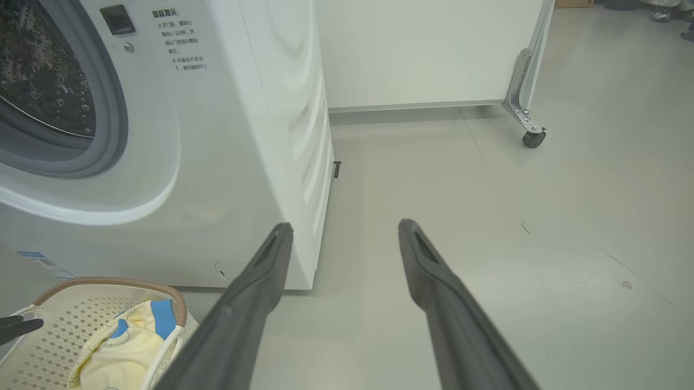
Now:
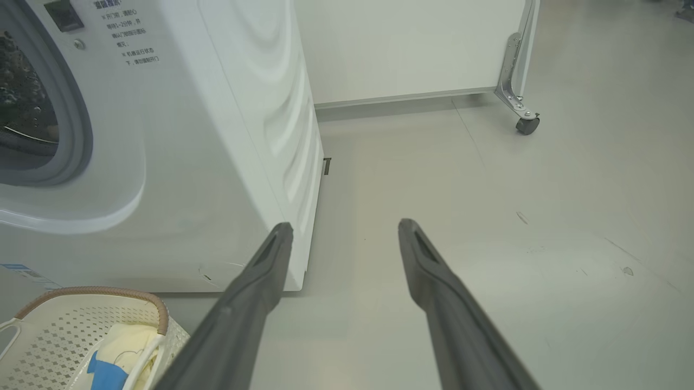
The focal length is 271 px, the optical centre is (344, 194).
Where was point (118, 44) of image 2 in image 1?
[169, 51]
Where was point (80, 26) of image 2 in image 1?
[132, 30]
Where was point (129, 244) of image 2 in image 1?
[150, 237]
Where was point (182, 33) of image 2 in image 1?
[230, 44]
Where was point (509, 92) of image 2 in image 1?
[517, 105]
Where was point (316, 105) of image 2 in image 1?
[330, 109]
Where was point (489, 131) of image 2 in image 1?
[496, 142]
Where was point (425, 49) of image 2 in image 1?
[437, 60]
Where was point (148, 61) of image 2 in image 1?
[196, 68]
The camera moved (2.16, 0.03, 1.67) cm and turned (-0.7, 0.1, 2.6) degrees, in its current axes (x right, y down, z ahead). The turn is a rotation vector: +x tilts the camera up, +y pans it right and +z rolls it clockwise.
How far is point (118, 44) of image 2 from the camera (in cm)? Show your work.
Same point in image 1: (169, 51)
Lens distortion: too large to triangulate
Depth ~ 18.5 cm
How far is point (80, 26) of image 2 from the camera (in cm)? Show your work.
Same point in image 1: (132, 30)
Lens distortion: too large to triangulate
Depth ~ 19.0 cm
